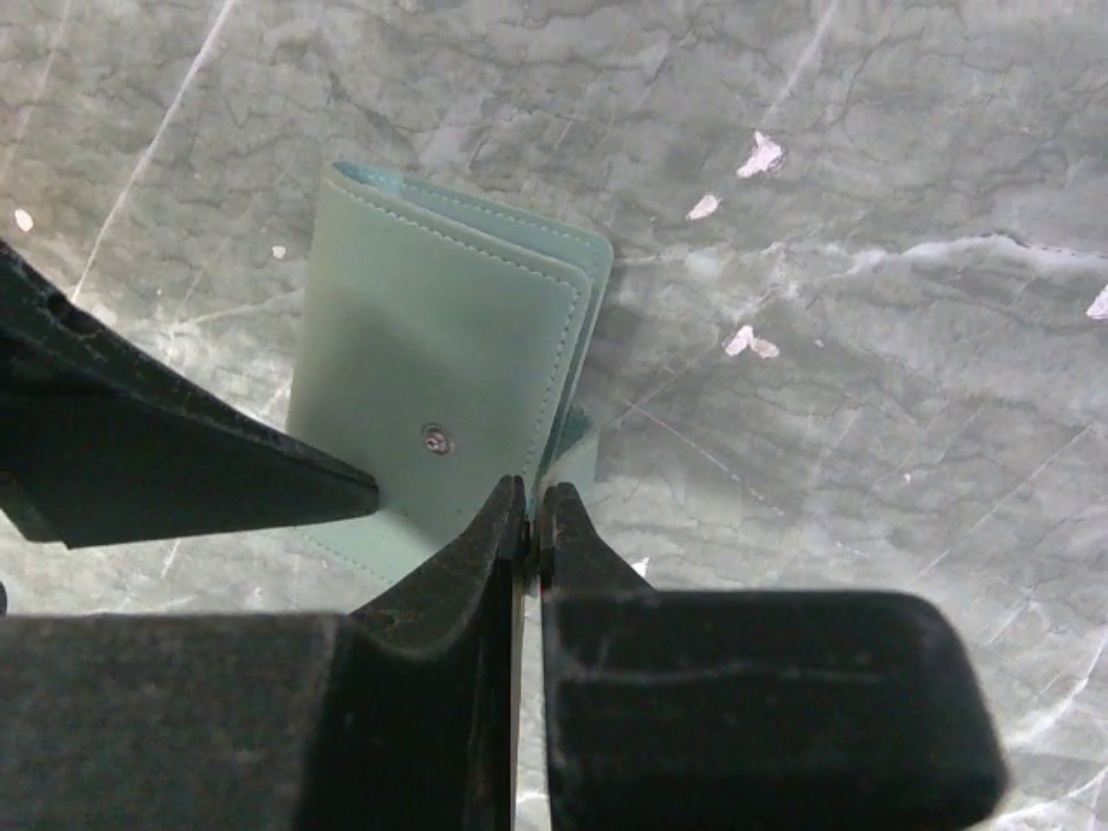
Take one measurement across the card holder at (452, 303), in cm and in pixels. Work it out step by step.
Actual span ≈ 7.3 cm
Edge pixels: (297, 363), (571, 401)
Apparent span = √((571 − 297)² + (401 − 363)²) = 277 px
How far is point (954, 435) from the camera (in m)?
0.152
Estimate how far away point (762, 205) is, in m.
0.151
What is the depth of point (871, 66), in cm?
13.8
